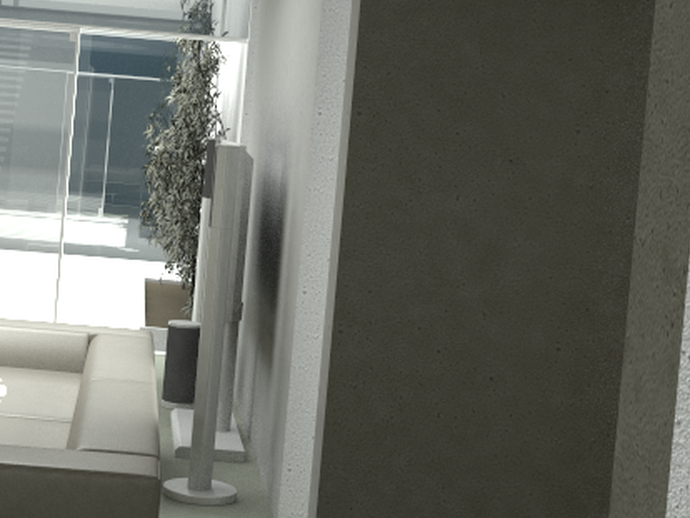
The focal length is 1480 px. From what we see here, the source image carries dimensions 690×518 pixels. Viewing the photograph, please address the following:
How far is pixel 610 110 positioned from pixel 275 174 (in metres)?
2.51

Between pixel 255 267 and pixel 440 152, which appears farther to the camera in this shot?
pixel 255 267

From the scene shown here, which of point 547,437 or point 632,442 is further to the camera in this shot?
point 547,437

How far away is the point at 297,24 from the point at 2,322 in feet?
6.20

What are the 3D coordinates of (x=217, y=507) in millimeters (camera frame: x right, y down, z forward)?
(-522, 1008, 6083)

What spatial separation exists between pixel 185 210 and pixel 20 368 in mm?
4096

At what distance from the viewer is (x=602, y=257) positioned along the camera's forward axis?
4.88 m

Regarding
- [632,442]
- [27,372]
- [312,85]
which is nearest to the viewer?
[632,442]

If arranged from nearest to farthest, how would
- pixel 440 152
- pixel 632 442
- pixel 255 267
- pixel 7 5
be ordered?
1. pixel 632 442
2. pixel 440 152
3. pixel 255 267
4. pixel 7 5

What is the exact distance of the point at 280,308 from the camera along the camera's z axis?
6373 mm

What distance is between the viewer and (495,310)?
485 centimetres

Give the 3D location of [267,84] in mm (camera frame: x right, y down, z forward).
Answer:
(-413, -938, 7911)

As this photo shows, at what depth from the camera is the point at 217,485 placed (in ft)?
20.7

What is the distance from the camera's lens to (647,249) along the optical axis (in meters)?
1.98

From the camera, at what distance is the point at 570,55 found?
4.81 m

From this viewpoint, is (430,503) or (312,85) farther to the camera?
(312,85)

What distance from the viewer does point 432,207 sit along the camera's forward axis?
15.7 ft

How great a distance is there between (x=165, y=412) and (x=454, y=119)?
359 cm

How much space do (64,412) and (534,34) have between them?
224cm

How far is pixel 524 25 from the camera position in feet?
15.7

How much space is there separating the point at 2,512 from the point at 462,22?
208 cm

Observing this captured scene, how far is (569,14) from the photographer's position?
189 inches

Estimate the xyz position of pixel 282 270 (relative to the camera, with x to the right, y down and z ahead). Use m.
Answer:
(-0.27, 0.05, 6.42)
